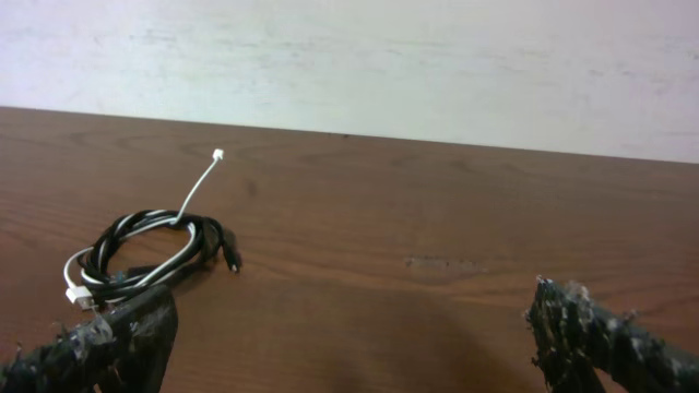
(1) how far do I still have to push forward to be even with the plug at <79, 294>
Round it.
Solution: That'd be 15 centimeters.
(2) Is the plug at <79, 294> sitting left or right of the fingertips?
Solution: That's left.
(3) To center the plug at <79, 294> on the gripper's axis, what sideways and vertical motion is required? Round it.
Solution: It's 21 centimeters to the left and 12 centimeters down in the gripper's frame.
